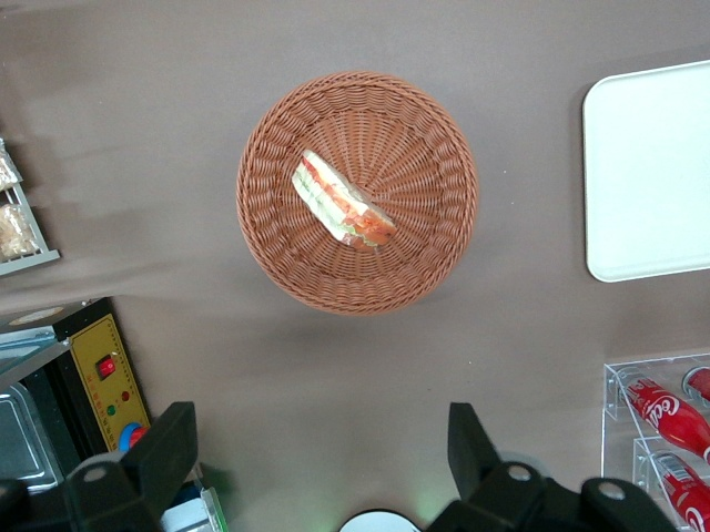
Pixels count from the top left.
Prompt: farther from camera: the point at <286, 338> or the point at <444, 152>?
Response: point at <286, 338>

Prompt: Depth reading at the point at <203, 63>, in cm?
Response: 53.7

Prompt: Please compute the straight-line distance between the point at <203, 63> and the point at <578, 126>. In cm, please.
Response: 48.2

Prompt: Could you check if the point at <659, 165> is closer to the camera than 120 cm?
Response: yes

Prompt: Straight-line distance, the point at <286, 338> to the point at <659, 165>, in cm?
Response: 55.2

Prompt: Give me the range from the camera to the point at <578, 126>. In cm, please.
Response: 54.7

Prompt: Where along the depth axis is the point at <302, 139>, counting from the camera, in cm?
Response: 54.4

